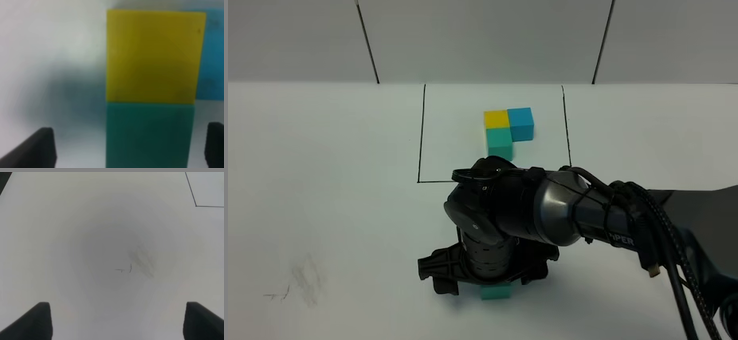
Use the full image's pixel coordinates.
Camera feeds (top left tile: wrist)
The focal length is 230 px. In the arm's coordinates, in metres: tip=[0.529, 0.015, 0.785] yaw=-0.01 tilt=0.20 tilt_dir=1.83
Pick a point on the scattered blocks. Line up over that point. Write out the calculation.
Scattered blocks: pixel (151, 89)
Going straight down, the gripper lands at: (124, 135)
Offset right in the image ~ 0.012 m
Offset up in the image ~ 0.028 m
Image right, in the arm's axes = (cos(yaw), sin(yaw)) = (cos(-0.01), sin(-0.01)) = (1.000, -0.010)
Image up, in the arm's axes = (-sin(yaw), cos(yaw)) = (0.010, 1.000)
Move = offset right * image right + offset up * image up = 0.012 * (1.000, -0.010) + 0.028 * (0.010, 1.000) = (0.012, 0.028) m
New position = tip + move = (0.529, 0.015) + (0.012, 0.028) = (0.541, 0.043) m
Distance to move = sqrt(0.012**2 + 0.028**2) = 0.030 m
Lined up to begin with (within 0.02 m)? 0.030 >= 0.02, so no
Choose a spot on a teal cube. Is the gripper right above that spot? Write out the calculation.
Teal cube: pixel (149, 136)
Going straight down, the gripper lands at: (124, 135)
Offset right in the image ~ 0.012 m
Offset up in the image ~ 0.003 m
Image right, in the arm's axes = (cos(yaw), sin(yaw)) = (cos(-0.01), sin(-0.01)) = (1.000, -0.010)
Image up, in the arm's axes = (-sin(yaw), cos(yaw)) = (0.010, 1.000)
Move = offset right * image right + offset up * image up = 0.012 * (1.000, -0.010) + 0.003 * (0.010, 1.000) = (0.012, 0.003) m
New position = tip + move = (0.529, 0.015) + (0.012, 0.003) = (0.541, 0.018) m
Distance to move = sqrt(0.012**2 + 0.003**2) = 0.012 m
Lined up (within 0.02 m)? 0.012 < 0.02, so yes
